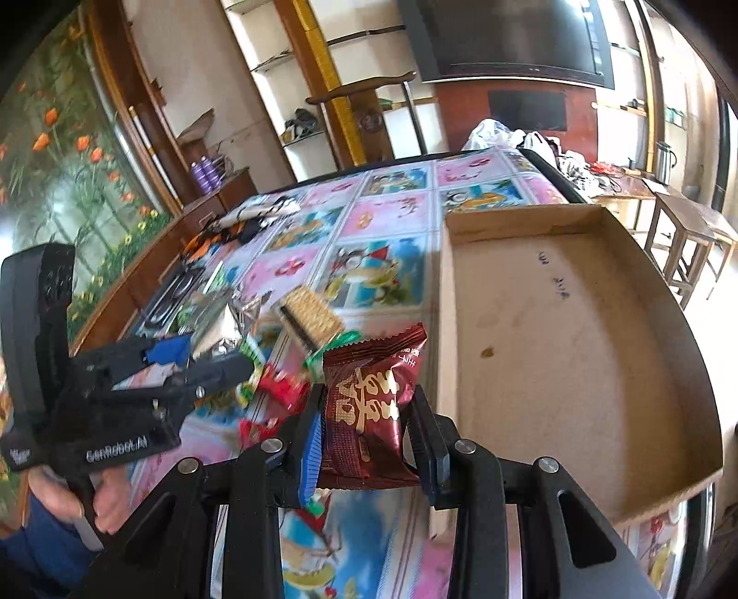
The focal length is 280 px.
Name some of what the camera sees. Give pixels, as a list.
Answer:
- shallow brown cardboard tray (669,322)

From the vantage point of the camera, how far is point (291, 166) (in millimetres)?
1405

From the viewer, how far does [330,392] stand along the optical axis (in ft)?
0.356

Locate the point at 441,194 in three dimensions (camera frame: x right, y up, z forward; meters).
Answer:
(0.128, 0.205, 0.426)

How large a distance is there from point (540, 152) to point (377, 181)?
1.056 metres

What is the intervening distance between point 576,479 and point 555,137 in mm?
1896

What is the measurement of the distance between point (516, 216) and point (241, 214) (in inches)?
20.11

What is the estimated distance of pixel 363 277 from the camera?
12.87 inches

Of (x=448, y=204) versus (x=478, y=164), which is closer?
(x=448, y=204)

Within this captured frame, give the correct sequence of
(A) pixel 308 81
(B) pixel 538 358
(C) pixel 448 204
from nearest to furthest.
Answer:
(B) pixel 538 358 → (C) pixel 448 204 → (A) pixel 308 81

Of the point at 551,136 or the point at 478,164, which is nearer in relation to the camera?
the point at 478,164

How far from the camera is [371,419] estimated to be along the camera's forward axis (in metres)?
0.099

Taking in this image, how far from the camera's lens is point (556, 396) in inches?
6.38

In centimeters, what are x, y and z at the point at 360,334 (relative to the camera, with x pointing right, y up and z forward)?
(-0.3, -1.5, 26.0)

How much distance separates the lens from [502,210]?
0.267 metres

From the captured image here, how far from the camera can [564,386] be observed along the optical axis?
6.45 inches

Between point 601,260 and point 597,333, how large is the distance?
0.103 meters

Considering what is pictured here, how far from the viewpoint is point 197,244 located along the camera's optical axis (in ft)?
1.911
